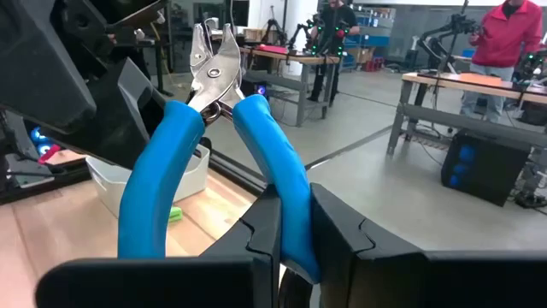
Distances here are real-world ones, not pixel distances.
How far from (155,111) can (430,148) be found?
11.701ft

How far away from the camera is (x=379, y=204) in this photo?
6.918 feet

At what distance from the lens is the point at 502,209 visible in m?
2.151

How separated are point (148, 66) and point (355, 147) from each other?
347.3 cm

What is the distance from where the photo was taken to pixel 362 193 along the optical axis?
7.312 ft

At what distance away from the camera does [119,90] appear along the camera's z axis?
0.132 meters

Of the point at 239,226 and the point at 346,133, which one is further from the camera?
the point at 346,133

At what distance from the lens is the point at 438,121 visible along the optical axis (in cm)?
259.8

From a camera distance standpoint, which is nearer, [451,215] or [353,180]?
[451,215]

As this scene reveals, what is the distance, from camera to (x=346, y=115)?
400.9 cm

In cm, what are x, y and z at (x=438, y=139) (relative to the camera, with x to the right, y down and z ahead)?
(172.3, -12.0, 286.1)

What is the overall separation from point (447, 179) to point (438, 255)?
2809mm

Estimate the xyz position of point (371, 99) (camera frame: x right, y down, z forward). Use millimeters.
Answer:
(1769, -921, 4934)

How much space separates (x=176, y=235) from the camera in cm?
44.8

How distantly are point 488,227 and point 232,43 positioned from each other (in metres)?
2.456

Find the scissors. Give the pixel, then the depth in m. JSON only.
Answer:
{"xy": [214, 111], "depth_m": 0.118}

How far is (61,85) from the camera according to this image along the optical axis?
85 mm

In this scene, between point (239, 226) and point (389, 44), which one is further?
point (389, 44)
